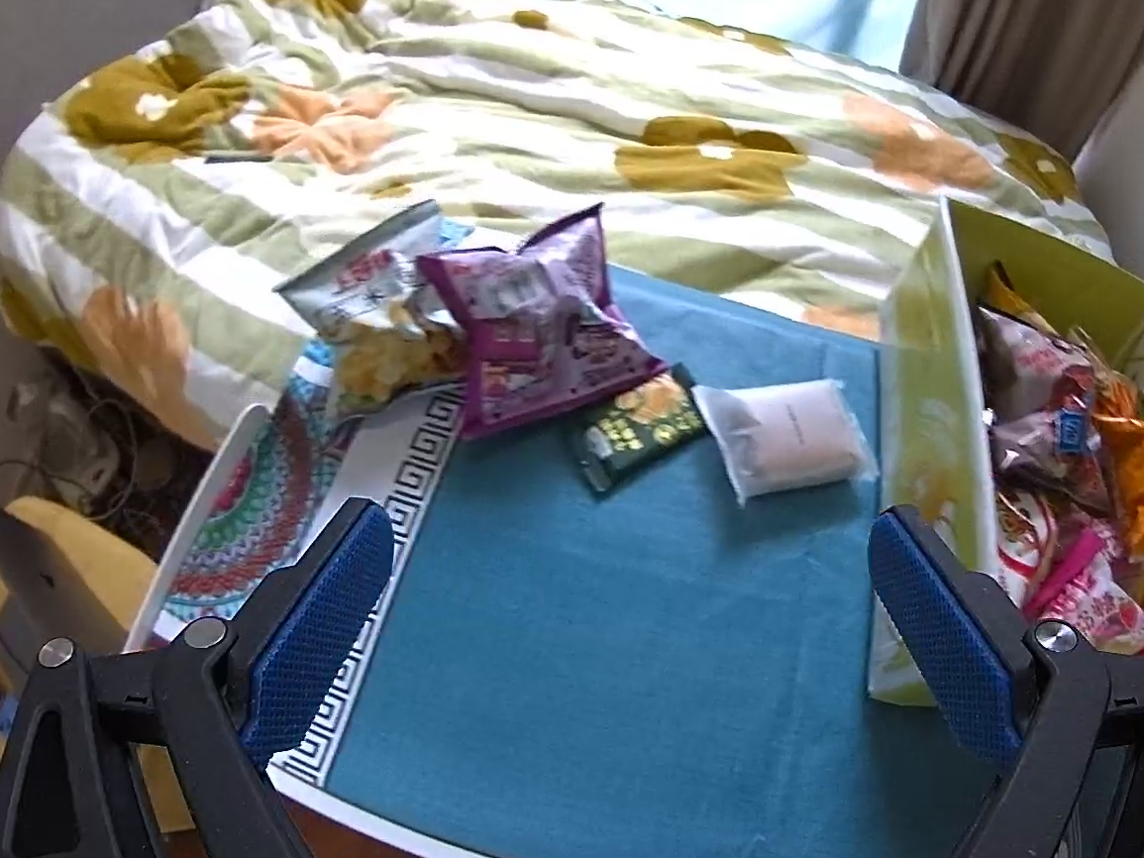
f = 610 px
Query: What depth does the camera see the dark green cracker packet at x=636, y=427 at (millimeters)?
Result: ~382 millimeters
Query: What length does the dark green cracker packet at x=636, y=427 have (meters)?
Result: ~0.085 meters
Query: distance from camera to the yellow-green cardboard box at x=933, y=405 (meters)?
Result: ~0.319 meters
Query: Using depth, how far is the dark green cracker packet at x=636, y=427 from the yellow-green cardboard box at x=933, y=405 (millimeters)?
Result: ~182 millimeters
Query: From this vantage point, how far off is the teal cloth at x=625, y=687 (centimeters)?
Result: ~28.9 centimeters
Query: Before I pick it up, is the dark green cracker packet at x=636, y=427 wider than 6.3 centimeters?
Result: Nope
